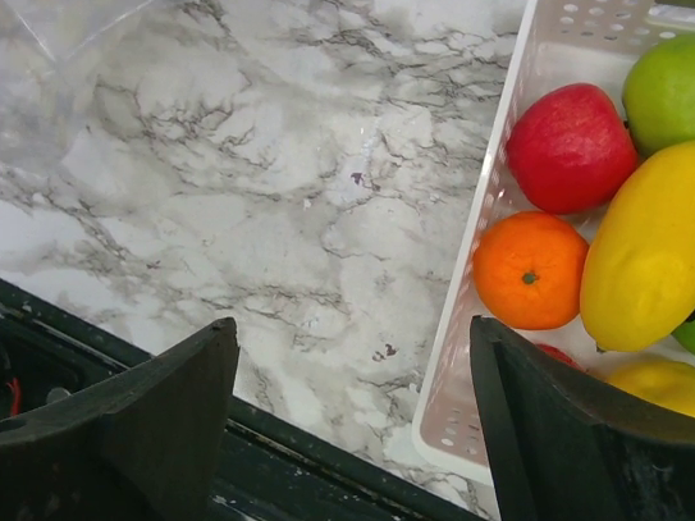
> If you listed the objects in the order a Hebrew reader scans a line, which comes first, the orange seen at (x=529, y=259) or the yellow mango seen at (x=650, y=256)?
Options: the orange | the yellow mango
the yellow mango
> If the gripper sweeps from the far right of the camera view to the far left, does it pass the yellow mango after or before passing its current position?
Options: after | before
before
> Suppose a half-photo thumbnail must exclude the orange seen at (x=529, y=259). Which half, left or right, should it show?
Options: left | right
left
